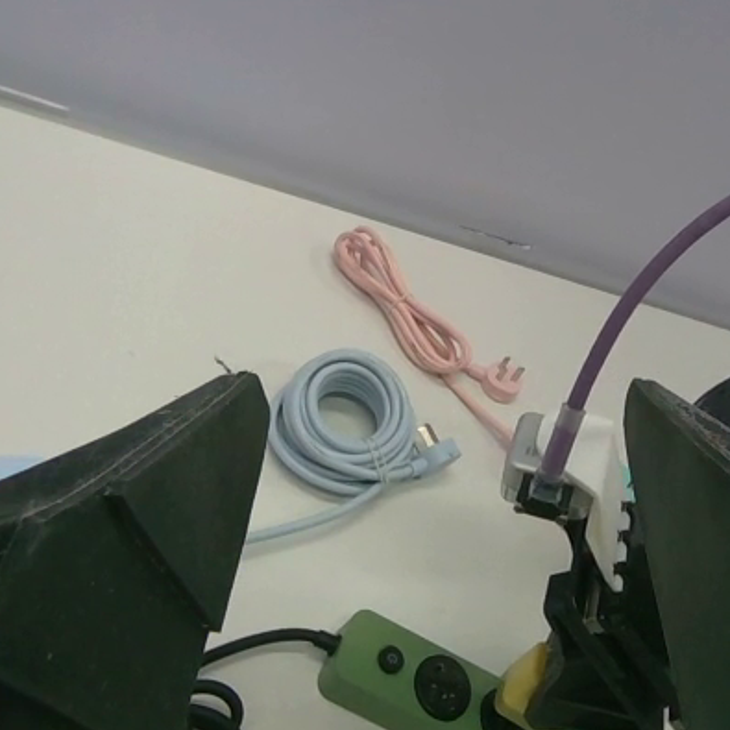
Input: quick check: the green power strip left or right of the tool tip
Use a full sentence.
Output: Relative to the end effector, the green power strip falls on the left.
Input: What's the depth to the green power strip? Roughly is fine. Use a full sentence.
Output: The green power strip has a depth from the camera of 0.41m.
